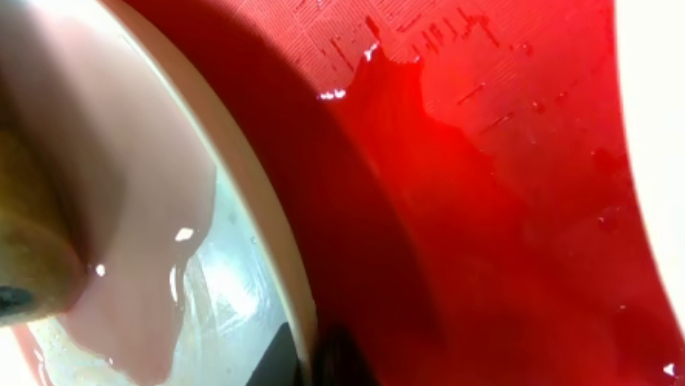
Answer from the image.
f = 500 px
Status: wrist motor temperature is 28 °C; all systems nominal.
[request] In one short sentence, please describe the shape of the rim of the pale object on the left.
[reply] The rim is smoothly curved.
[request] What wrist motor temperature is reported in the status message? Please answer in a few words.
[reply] 28 °C
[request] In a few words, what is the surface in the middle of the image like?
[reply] Red, textured and wet
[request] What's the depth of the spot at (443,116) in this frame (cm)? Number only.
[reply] 7.8
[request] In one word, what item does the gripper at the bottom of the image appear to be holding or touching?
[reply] Dish
